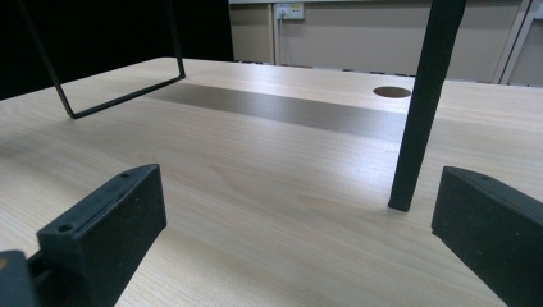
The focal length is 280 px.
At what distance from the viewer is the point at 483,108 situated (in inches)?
16.01

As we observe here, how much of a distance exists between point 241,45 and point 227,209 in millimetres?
1758

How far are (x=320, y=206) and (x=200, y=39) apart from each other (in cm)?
140.1

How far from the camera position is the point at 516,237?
0.07 metres

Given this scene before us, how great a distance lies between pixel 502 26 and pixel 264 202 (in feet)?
4.49

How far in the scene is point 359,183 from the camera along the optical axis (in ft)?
0.87

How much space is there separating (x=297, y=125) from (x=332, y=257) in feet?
0.70

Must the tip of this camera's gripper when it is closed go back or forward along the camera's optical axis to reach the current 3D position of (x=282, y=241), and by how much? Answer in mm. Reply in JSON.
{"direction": "forward", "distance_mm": 97}

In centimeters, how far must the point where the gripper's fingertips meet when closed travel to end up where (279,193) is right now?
14.8

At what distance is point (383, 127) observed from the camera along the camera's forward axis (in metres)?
0.37

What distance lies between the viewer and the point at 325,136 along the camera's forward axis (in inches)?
13.76

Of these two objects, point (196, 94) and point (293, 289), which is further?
point (196, 94)

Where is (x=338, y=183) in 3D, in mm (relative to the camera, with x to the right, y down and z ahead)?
(64, 29, 267)

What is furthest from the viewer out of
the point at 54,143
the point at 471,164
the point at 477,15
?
the point at 477,15

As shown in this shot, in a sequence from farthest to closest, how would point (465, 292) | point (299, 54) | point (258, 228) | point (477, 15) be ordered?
point (299, 54) > point (477, 15) > point (258, 228) > point (465, 292)

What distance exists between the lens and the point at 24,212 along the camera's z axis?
255mm

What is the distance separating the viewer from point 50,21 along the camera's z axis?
100.4 centimetres

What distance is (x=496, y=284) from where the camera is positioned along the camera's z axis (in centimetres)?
7.2

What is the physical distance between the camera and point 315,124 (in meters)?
0.38

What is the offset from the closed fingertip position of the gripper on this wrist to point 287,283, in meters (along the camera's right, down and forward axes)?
(0.002, 0.078, 0.067)

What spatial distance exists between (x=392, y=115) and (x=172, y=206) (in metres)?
0.31

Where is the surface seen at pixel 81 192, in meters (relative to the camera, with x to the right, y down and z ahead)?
(-0.189, 0.039, 0.275)

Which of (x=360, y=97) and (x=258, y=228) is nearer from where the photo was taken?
(x=258, y=228)

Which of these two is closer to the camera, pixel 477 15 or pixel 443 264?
pixel 443 264

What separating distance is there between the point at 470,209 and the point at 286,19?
1.68 meters

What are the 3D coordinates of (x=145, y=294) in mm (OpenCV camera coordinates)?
(-80, 90, 176)

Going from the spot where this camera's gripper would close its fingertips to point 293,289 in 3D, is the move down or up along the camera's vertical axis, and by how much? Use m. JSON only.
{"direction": "down", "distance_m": 0.080}
